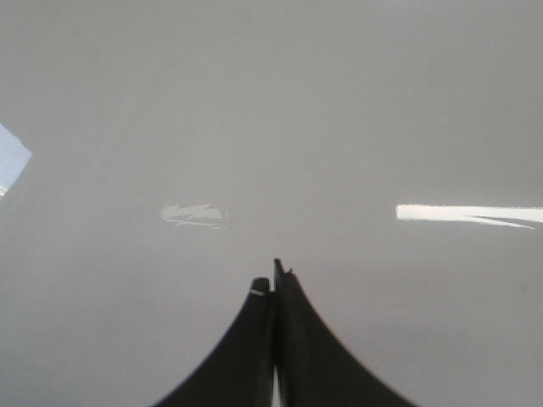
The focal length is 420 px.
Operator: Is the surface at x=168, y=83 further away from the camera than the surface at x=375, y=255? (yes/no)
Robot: yes
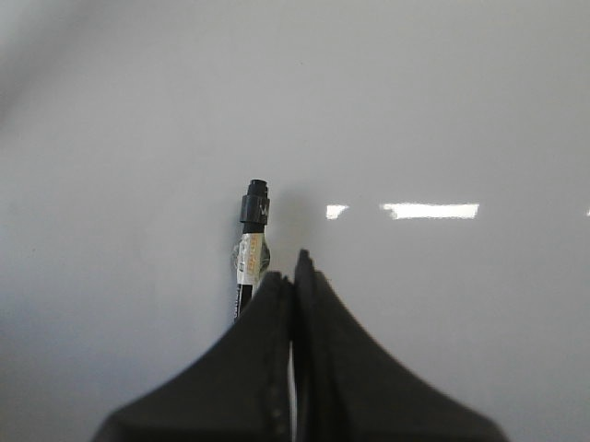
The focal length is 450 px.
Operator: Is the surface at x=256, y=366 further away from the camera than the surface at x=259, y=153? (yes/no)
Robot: no
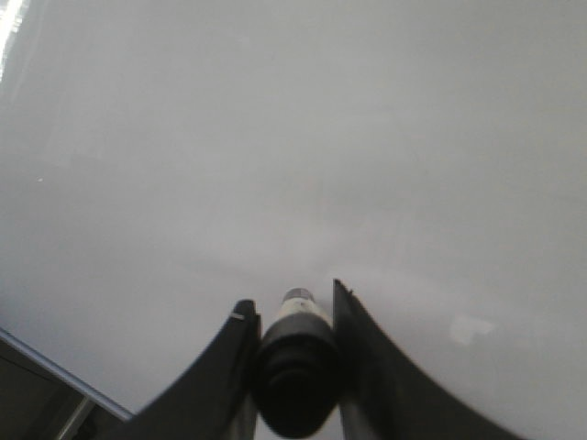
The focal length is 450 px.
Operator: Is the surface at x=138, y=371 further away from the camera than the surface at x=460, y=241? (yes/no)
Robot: yes
